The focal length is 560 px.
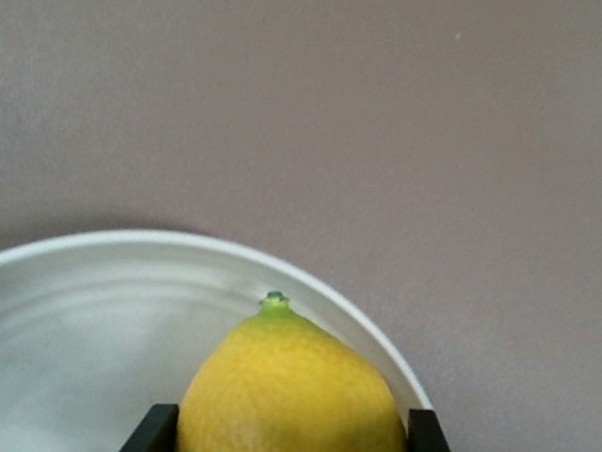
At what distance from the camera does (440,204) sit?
8.17 inches

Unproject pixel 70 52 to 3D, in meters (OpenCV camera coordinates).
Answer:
(-0.071, -0.054, 0.178)

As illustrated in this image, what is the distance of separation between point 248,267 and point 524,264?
0.114 metres

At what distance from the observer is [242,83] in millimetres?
191

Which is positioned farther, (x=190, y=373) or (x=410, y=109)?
(x=410, y=109)

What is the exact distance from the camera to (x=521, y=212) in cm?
21.7

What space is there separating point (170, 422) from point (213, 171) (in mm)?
79

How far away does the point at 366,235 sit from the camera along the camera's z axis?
199 millimetres

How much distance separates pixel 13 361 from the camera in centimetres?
16.1

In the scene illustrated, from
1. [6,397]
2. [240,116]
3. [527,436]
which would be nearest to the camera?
[6,397]

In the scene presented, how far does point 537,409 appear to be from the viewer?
214 mm

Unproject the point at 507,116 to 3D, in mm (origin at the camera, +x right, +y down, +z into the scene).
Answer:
(81, -43, 217)

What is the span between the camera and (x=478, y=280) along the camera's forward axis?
0.210 meters

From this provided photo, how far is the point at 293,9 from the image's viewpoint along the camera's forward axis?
0.645ft

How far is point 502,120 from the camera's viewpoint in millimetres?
216

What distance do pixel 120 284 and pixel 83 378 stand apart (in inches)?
1.19

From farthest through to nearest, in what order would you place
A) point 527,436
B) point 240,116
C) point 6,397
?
point 527,436 → point 240,116 → point 6,397

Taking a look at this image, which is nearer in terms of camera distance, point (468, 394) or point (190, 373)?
point (190, 373)

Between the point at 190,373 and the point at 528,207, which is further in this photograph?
the point at 528,207

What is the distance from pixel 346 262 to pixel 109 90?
9.6 centimetres

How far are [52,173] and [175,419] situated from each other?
8.3 centimetres

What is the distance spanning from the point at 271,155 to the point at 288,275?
47mm

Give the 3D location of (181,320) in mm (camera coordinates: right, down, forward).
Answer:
(-36, 29, 172)
